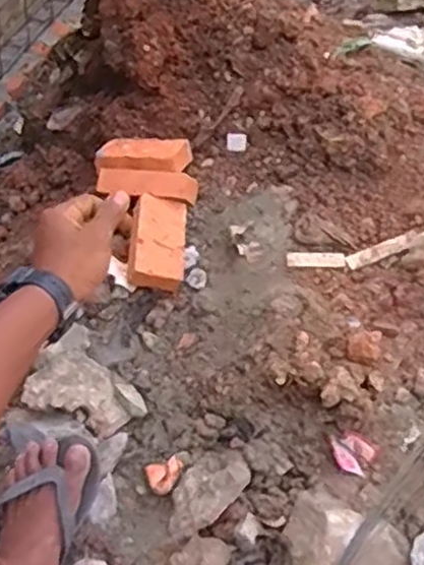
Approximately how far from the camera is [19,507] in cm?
90.8

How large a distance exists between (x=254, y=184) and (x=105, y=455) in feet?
1.733

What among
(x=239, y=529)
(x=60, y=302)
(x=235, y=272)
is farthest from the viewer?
(x=235, y=272)

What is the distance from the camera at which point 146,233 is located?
44.54 inches

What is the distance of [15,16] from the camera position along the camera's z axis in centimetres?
223.9

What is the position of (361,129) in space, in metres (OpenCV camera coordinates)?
(0.245, -0.256, 1.177)

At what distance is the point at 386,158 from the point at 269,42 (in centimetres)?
30.5

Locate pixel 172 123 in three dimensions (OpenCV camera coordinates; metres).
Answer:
(-0.077, -0.306, 1.329)

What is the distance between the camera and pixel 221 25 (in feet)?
4.337

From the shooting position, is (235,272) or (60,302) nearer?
(60,302)

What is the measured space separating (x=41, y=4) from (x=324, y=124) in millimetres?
1603

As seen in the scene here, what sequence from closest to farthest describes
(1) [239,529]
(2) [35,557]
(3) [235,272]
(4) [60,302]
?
(4) [60,302] → (2) [35,557] → (1) [239,529] → (3) [235,272]

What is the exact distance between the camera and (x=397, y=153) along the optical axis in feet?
3.907

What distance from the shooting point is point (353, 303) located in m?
1.071

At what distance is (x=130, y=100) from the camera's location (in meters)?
1.339

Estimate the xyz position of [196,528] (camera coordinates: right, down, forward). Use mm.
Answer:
(-22, 312, 923)

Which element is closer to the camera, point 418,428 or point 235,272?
point 418,428

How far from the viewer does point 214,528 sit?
94.6cm

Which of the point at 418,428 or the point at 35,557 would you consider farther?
the point at 418,428

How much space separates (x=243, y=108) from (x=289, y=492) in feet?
2.251

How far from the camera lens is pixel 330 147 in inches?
46.62

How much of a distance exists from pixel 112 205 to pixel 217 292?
0.475 m

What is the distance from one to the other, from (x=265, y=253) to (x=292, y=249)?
0.042 m
